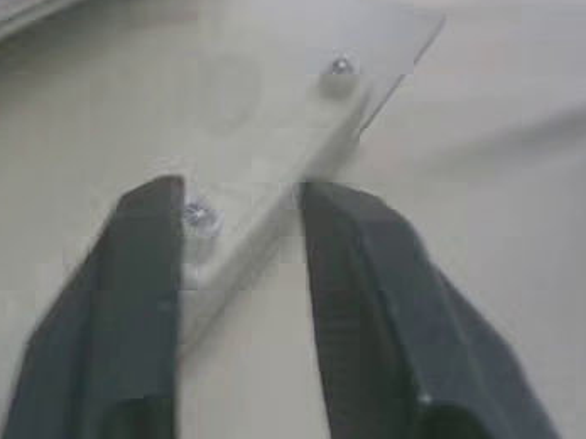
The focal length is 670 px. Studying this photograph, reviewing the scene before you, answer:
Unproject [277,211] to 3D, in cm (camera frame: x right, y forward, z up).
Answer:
(-0.5, 21.4, 0.3)

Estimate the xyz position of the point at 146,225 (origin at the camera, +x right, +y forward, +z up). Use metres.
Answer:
(-0.017, 0.076, -0.001)

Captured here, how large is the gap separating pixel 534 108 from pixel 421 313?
0.866ft

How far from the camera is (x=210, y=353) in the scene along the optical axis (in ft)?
0.58

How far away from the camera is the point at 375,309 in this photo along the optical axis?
0.230 feet

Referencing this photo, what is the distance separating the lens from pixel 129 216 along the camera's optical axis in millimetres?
78

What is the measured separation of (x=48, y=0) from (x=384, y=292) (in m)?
0.23

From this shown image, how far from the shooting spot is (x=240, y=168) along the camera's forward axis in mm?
224

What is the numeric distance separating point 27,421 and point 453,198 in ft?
0.69

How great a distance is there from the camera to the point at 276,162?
0.754 feet

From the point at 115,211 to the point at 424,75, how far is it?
0.26 meters

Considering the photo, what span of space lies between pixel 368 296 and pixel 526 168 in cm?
22.0

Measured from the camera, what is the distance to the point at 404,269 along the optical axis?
7.3cm

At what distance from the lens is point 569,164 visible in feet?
0.92

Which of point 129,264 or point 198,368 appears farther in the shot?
point 198,368

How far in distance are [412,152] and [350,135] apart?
2.6 centimetres

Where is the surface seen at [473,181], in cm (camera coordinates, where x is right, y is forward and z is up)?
(6.7, 26.1, 1.5)

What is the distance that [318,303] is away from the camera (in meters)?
0.09

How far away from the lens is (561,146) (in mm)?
290
